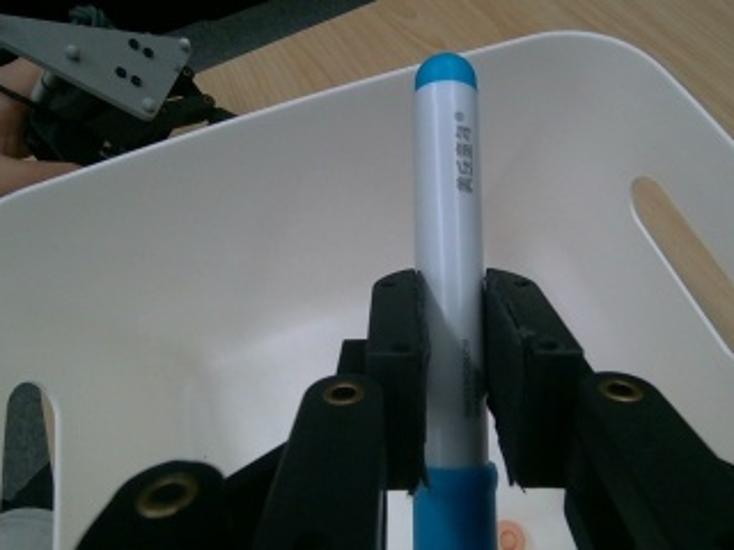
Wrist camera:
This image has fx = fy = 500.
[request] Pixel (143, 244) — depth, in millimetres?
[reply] 212 millimetres.
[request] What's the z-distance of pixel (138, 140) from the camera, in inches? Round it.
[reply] 11 inches.
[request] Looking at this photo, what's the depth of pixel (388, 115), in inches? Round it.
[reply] 8 inches.
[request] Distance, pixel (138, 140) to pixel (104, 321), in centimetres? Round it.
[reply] 10 centimetres.
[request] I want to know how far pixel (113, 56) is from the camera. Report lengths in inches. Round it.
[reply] 9 inches.
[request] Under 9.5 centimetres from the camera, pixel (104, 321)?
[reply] No.
